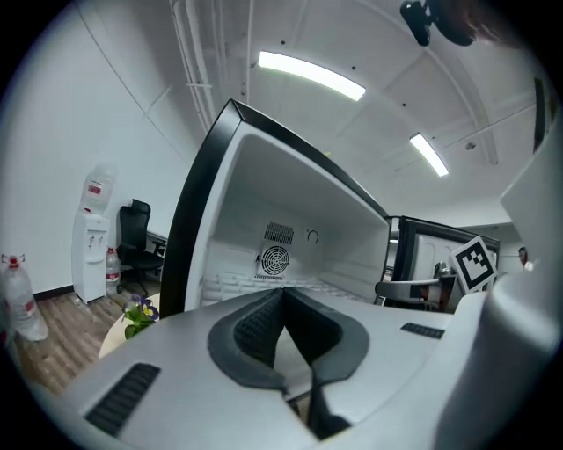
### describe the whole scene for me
A wide fisheye view from a gripper looks into an open white compartment with a dark outer frame and a round fan vent on its back wall. To the left are a water dispenser, large water bottles, a black office chair and some flowers on a table. Long lights are on across the white ceiling, and a black and white marker is on the right.

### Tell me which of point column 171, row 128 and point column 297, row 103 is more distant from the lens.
Point column 297, row 103

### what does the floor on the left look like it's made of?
wood or wood-look planks

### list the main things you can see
water dispenser, office chair, open white compartment, flowers, ceiling lights, marker tag

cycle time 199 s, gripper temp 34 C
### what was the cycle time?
The cycle time was 199 s.

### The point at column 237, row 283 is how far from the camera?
Approx. 27.6 centimeters

